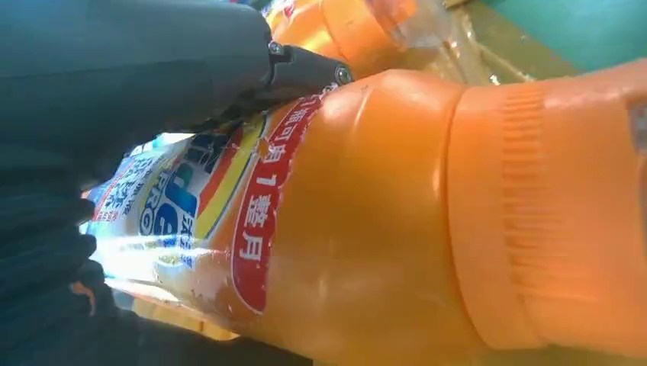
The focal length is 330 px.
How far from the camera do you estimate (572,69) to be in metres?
0.136

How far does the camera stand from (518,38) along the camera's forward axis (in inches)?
6.89

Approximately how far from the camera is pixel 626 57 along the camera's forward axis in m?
0.123
